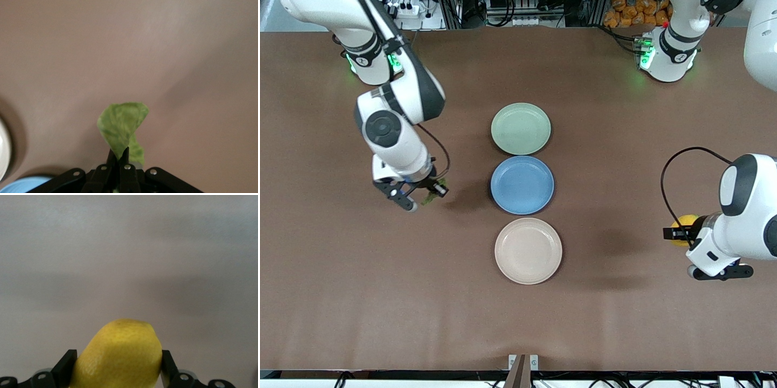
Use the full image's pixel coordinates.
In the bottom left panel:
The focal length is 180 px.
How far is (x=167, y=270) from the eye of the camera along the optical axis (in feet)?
1.024

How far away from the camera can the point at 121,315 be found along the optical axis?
34.7cm

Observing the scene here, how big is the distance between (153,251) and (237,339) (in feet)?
0.838

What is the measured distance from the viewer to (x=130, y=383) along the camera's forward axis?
0.114 meters

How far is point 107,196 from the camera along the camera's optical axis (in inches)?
10.77

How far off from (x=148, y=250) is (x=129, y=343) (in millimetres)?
210

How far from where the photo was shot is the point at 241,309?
0.336 m

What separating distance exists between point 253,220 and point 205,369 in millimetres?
314

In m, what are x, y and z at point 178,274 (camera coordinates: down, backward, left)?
(-0.031, -0.314, -0.088)

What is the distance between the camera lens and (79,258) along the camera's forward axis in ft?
1.015

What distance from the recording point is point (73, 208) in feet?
0.923

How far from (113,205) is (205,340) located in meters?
0.313

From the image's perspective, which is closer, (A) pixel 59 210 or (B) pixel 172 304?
(A) pixel 59 210

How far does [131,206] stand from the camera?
0.278 meters

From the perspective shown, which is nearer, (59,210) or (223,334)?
(59,210)

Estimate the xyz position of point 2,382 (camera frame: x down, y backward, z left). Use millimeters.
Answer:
(52, -98, 72)

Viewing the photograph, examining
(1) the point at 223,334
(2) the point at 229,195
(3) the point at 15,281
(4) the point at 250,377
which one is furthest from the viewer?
(4) the point at 250,377

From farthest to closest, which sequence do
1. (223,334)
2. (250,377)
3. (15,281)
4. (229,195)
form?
1. (250,377)
2. (223,334)
3. (15,281)
4. (229,195)

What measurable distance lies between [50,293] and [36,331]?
0.097 metres

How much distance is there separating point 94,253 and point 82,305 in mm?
104

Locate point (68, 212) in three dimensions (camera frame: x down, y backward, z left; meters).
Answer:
(-0.127, -0.284, 0.097)

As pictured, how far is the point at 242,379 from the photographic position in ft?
1.303

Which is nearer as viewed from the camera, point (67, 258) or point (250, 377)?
point (67, 258)
